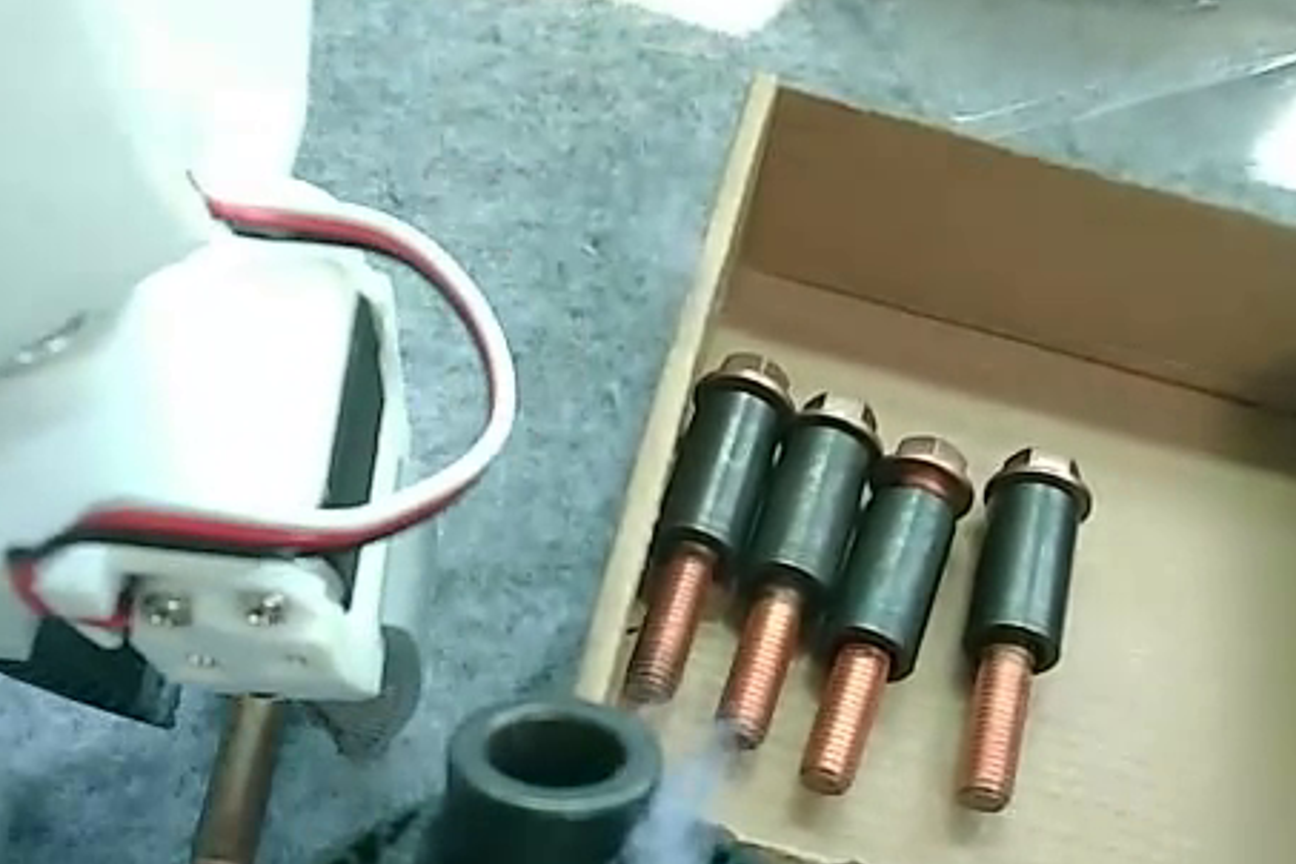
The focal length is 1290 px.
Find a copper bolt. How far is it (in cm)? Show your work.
Location: (1002, 676)
Edge pixels: (984, 811), (1008, 644)
Size in pixels = √((1008 − 984)² + (811 − 644)²) = 169 px
Actual size ≈ 3.2 cm
Distance = focal length × actual size ÷ size in pixels = 1290 × 3.2 ÷ 169 = 24.4 cm
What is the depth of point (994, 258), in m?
0.276
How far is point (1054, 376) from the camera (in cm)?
29.0
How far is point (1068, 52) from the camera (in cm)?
34.7
